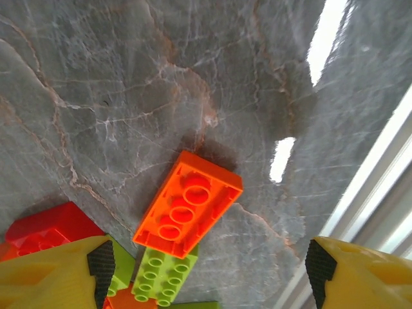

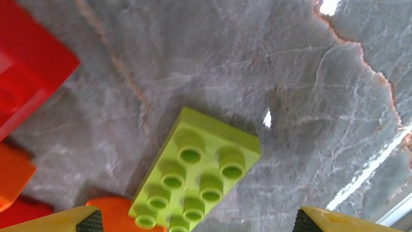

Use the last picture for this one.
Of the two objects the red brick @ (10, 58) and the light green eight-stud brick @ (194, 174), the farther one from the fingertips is the red brick.
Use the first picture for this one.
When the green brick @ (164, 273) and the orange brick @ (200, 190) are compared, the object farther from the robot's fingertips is the green brick.
